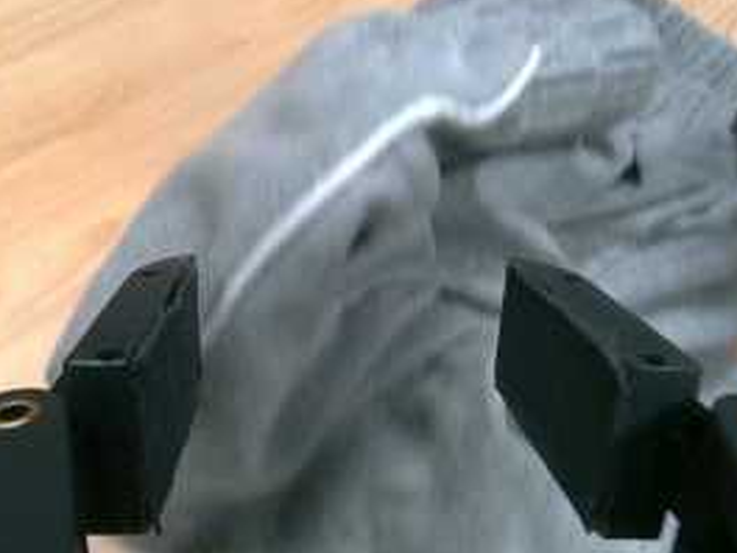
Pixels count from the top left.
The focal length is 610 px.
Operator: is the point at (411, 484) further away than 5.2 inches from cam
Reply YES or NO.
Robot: YES.
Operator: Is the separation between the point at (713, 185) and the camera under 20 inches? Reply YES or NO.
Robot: YES.
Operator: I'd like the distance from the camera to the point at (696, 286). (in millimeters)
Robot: Around 228 millimeters.
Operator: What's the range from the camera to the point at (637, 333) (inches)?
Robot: Around 3 inches.
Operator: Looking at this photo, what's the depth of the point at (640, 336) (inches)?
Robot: Around 3 inches.
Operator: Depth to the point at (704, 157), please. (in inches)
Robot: Around 10 inches.
